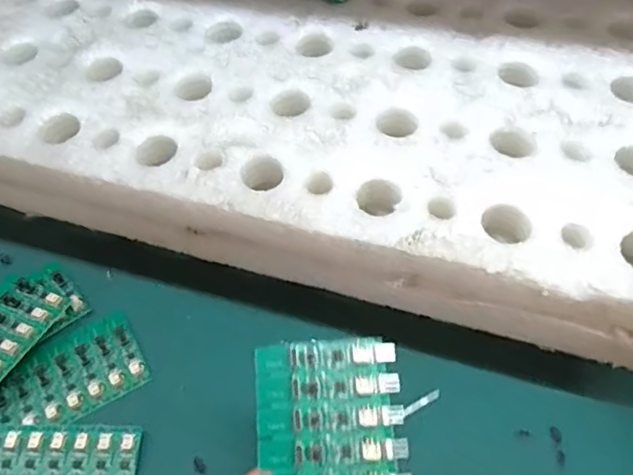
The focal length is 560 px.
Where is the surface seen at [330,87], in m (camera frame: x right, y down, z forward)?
(0.009, -0.102, 0.373)

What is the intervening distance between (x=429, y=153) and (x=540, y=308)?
4.13 inches

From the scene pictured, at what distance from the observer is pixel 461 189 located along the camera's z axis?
327 millimetres

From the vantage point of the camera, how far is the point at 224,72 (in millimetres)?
383

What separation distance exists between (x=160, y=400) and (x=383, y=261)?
0.174 metres

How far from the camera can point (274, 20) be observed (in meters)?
0.415

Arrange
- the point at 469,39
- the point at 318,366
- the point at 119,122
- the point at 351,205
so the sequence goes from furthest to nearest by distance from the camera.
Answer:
the point at 469,39
the point at 119,122
the point at 351,205
the point at 318,366

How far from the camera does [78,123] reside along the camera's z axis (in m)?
0.357

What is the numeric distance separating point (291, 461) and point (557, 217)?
0.619ft

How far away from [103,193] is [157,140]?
0.048m

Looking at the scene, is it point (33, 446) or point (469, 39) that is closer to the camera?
point (33, 446)

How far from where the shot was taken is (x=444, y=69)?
381 millimetres

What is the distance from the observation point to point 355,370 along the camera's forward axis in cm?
28.4

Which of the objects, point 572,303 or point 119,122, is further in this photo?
point 119,122

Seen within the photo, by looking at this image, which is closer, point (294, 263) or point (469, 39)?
point (294, 263)

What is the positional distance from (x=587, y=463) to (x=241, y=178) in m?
0.261

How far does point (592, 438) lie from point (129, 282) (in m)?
0.327

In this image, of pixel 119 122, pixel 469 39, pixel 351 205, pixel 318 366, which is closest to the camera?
pixel 318 366

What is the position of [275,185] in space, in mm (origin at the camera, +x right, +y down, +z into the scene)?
(-25, -32, 332)

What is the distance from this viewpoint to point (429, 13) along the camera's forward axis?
41.5 cm

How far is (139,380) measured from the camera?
379mm

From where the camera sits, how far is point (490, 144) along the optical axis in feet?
1.134

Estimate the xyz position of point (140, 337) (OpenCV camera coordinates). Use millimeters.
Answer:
(-125, 70, 403)
